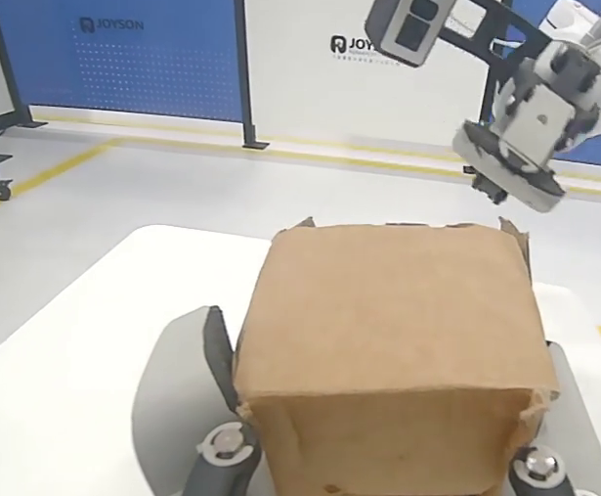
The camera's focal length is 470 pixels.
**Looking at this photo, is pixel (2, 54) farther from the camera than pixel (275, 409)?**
yes

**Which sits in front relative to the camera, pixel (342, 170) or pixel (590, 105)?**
That would be pixel (590, 105).

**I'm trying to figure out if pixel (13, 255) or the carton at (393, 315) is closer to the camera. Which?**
The carton at (393, 315), by the look of it.

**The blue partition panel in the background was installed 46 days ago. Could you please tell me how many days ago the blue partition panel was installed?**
The blue partition panel was installed 46 days ago.

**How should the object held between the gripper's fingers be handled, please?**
Gently, without crushing its sides

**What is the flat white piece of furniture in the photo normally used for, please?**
It is a table, normally used for supporting things while people or robots work on them.

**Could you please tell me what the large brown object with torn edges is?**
A cardboard box

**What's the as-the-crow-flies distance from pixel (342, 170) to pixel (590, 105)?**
It's about 2.724 meters.

